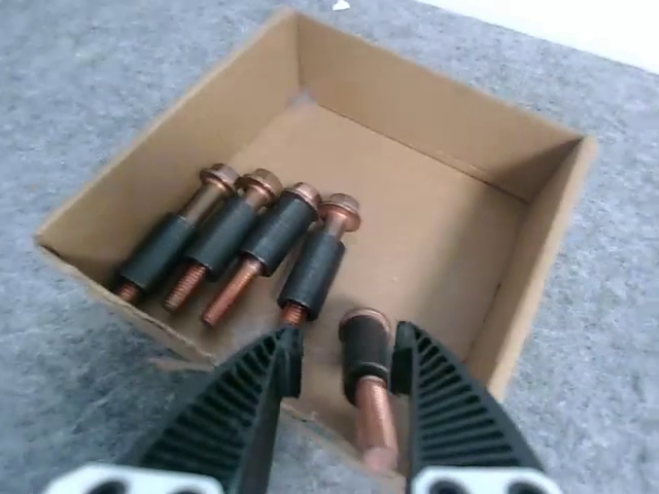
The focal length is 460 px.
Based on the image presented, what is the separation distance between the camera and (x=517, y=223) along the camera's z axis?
0.23 metres

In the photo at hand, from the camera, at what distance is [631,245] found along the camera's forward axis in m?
0.23

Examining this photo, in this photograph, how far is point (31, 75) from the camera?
257 mm

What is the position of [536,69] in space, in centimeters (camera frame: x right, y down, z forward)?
(12.2, -11.1, 29.0)

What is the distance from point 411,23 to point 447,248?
0.17m

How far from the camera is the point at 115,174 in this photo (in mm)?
169

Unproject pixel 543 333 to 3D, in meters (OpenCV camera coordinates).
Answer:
(0.087, 0.038, 0.202)

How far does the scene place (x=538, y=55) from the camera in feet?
0.98

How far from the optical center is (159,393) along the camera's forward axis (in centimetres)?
17.8

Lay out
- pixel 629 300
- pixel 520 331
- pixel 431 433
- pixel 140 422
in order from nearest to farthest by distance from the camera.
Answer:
pixel 431 433, pixel 520 331, pixel 140 422, pixel 629 300

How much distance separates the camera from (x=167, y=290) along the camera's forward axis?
0.638 feet

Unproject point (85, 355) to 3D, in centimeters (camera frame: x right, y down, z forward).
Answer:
(-10.0, 4.3, 18.3)

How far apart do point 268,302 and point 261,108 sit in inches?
3.89

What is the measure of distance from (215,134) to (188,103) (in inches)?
0.99

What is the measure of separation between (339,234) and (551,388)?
0.354 ft

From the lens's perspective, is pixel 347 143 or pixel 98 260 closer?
pixel 98 260

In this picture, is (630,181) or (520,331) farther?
(630,181)

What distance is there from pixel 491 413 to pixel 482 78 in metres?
0.24

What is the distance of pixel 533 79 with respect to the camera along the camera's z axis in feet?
0.94

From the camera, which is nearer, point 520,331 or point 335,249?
point 520,331

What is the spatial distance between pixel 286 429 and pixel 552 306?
12.7 centimetres

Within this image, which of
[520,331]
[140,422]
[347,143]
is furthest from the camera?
[347,143]

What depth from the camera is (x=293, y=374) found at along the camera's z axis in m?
0.12
